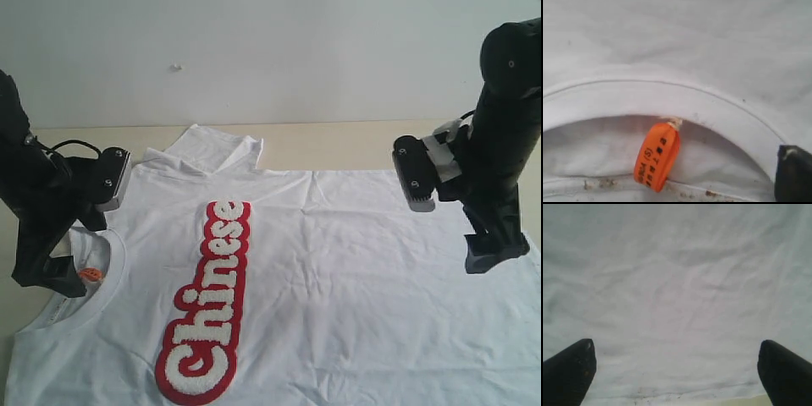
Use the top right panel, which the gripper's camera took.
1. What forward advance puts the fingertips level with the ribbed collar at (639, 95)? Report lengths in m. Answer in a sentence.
Measured along the approach axis, the fingertips are short of the ribbed collar at (639, 95) by 0.052 meters.
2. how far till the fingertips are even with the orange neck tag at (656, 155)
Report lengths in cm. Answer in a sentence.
The fingertips would come level with the orange neck tag at (656, 155) after a forward move of 3.1 centimeters.
